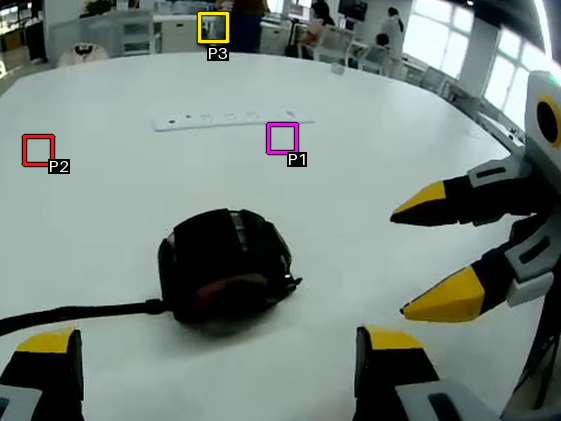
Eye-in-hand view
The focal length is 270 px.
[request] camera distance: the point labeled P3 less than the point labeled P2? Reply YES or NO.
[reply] NO
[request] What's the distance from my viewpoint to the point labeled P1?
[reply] 424 mm
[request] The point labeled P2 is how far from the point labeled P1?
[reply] 394 mm
